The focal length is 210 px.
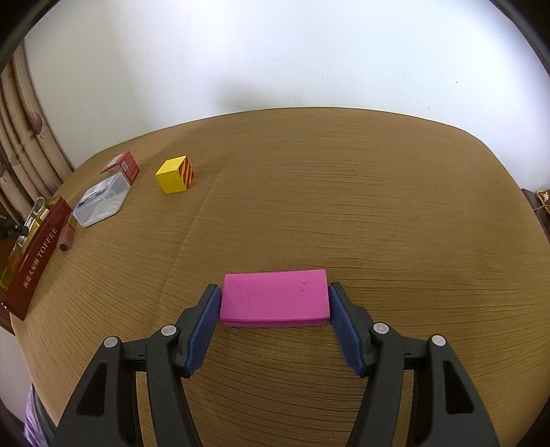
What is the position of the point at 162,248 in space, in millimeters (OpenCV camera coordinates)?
(-111, 14, 190)

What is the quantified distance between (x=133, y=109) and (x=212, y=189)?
0.514 meters

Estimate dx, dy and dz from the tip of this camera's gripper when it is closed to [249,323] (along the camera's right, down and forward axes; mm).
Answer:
(-14, 11, -24)

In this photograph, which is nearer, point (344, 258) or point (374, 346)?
point (374, 346)

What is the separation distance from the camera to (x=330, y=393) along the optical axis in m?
0.097

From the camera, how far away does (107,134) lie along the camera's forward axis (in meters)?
0.526

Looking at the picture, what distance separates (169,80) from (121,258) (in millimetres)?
453

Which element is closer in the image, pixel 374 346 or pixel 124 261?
pixel 374 346

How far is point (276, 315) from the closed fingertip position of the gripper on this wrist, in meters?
0.029

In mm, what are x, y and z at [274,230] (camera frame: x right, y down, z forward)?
(0, -3, 182)

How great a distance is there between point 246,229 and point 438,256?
17.0 cm

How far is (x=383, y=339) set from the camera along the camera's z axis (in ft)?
0.211

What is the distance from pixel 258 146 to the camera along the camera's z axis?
0.931 ft

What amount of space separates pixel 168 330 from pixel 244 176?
0.199 m

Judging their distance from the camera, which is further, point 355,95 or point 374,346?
point 355,95

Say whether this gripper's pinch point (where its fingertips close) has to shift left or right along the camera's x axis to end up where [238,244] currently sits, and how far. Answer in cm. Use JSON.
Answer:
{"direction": "left", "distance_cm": 3.2}

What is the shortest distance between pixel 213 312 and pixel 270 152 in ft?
0.745

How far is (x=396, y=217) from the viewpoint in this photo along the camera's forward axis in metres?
0.171

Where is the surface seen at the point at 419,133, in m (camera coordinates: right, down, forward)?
(0.246, -0.171, 0.271)

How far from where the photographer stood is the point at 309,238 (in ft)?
0.562

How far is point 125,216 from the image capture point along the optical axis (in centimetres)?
23.8

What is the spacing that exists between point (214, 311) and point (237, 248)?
0.082 meters

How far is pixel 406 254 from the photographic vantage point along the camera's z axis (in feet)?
0.480

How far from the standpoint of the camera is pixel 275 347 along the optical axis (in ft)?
0.399

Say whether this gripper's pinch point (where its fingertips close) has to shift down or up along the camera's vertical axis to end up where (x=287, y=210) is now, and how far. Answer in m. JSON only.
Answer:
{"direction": "up", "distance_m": 0.058}

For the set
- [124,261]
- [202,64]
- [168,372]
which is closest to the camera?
[168,372]

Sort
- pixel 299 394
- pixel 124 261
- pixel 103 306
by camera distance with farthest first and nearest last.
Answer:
pixel 124 261 → pixel 103 306 → pixel 299 394
